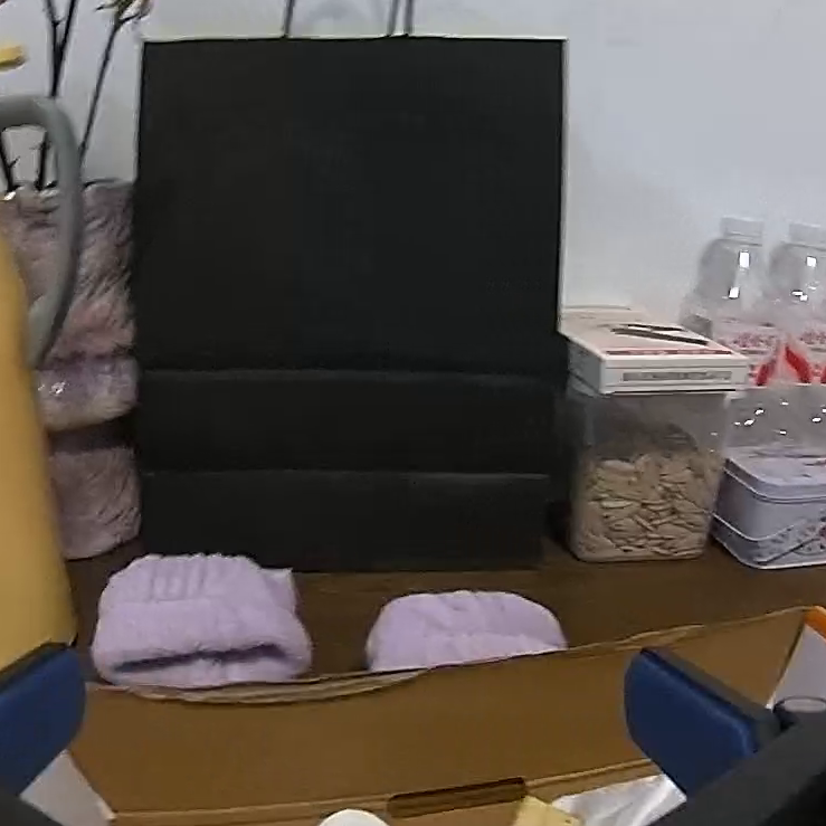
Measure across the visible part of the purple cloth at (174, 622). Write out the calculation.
Actual size ≈ 9.8 cm
Endpoints: (97, 622), (298, 622)
Apparent size = 298 − 97 = 201 px
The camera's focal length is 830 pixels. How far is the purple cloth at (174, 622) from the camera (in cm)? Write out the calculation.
Depth = focal length × actual size ÷ apparent size = 830 × 9.8 ÷ 201 = 40.5 cm
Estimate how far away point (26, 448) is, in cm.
38.3
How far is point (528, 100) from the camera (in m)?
0.435
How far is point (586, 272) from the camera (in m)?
0.587
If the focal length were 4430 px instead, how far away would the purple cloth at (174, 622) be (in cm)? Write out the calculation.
Depth = focal length × actual size ÷ apparent size = 4430 × 9.8 ÷ 201 = 216.0 cm
